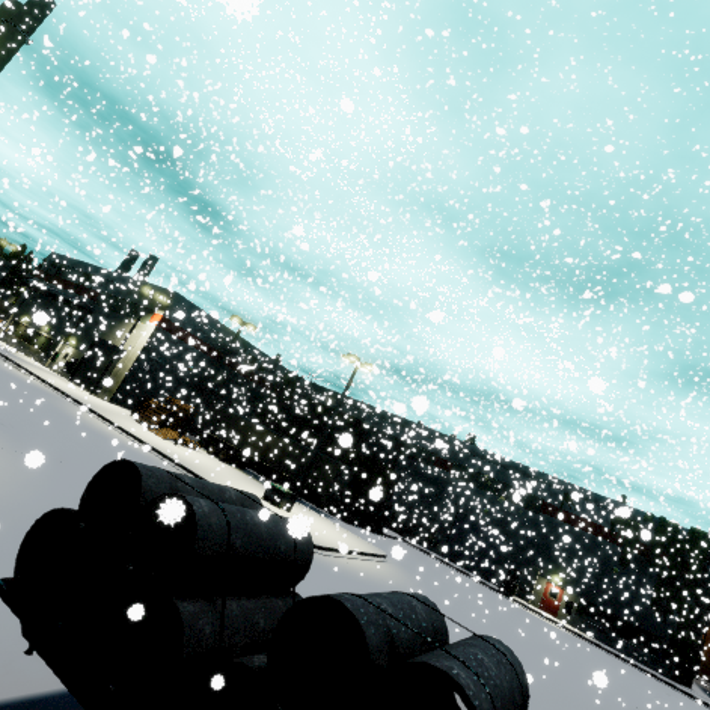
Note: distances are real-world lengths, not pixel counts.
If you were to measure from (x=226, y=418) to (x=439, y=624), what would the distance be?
41252 millimetres

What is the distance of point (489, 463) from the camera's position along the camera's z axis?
48.6m

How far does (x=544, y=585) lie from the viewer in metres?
42.9

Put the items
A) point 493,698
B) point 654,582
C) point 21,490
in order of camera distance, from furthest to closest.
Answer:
point 654,582
point 21,490
point 493,698

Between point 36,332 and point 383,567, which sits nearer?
point 383,567

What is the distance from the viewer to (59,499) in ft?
45.3

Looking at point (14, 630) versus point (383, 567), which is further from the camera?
point (383, 567)

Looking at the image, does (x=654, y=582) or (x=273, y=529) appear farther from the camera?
(x=654, y=582)

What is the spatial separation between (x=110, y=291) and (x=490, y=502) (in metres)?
42.6

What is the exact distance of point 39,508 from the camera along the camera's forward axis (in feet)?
41.1

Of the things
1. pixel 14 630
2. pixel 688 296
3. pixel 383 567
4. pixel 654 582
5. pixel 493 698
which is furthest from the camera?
pixel 654 582

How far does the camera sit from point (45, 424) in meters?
20.9

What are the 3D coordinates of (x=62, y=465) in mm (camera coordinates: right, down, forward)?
(-10040, 3711, 17346)

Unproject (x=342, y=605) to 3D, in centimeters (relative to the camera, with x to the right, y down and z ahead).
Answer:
(-8, 191, 390)

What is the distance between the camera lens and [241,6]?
154 cm

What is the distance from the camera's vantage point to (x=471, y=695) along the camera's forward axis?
11.1ft

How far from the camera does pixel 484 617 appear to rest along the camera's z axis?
27.5 metres

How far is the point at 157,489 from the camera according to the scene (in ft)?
17.6

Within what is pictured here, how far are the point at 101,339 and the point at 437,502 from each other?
36.2 metres

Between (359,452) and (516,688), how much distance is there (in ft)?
128

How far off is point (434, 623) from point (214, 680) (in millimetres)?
2457

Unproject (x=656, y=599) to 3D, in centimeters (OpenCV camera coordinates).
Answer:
(2400, 1922, 3920)

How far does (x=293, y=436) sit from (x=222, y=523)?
4210 centimetres
